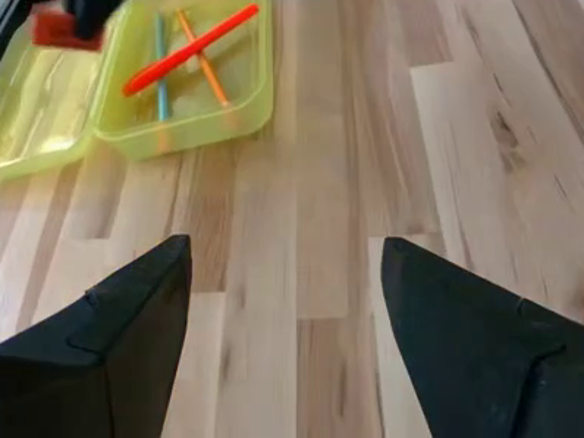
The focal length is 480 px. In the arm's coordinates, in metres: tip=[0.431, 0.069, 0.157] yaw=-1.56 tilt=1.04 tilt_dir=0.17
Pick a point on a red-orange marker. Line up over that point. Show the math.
Red-orange marker: at (195, 47)
Going straight down, the gripper lands at: (361, 418)
Gap right in the image ≈ -0.096 m
Gap up in the image ≈ 0.285 m
Image right, in the arm's axes = (cos(yaw), sin(yaw)) = (cos(-1.56), sin(-1.56)) = (0.011, -1.000)
Image up, in the arm's axes = (-sin(yaw), cos(yaw)) = (1.000, 0.011)
Move = gap right × image right + gap up × image up = -0.096 × (0.011, -1.000) + 0.285 × (1.000, 0.011) = (0.284, 0.099) m
Goal = tip + move = (0.431, 0.069) + (0.284, 0.099) = (0.715, 0.168) m
Distance to move = √(0.284² + 0.099²) = 0.301 m
Lined up already (within 0.02 m)? 0.301 ≥ 0.02, so no
